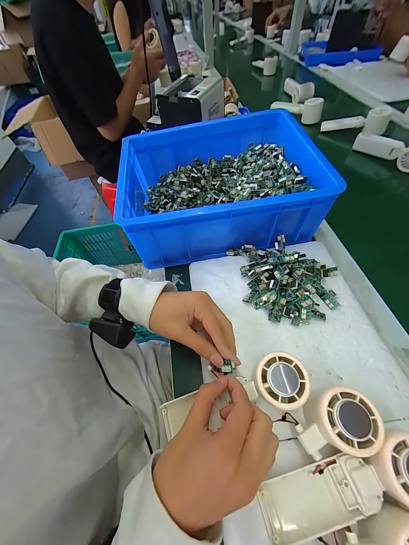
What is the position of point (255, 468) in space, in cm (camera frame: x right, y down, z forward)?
(4.3, 16.4, 17.2)

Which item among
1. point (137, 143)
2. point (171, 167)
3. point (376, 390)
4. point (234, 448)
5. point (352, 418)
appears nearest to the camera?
point (234, 448)

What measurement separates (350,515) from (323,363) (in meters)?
0.135

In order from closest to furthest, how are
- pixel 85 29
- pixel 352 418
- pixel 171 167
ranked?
pixel 352 418
pixel 171 167
pixel 85 29

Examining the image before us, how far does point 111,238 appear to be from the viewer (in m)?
1.017

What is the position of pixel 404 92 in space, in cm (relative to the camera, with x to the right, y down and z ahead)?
(78.2, -70.4, 80.2)

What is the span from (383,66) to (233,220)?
105.2cm

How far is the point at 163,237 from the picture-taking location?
1.091 feet

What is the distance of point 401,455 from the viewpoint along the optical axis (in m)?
0.182

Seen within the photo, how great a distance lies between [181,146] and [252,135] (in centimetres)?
15.2

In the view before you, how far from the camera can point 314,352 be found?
0.924 feet

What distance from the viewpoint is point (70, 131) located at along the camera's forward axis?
794mm

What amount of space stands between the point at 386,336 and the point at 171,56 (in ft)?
2.403

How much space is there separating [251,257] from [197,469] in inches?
11.31

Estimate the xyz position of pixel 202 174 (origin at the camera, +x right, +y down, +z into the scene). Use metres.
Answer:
(-0.005, -0.220, 0.463)

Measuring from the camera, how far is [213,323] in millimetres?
254

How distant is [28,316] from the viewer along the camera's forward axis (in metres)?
0.215

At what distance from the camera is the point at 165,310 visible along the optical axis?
25.8cm

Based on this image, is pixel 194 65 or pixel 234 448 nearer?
pixel 234 448

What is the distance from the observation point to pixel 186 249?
1.209 feet

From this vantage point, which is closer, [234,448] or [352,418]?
[234,448]

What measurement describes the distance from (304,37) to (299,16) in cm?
14.5

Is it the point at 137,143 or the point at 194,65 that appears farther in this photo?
the point at 194,65
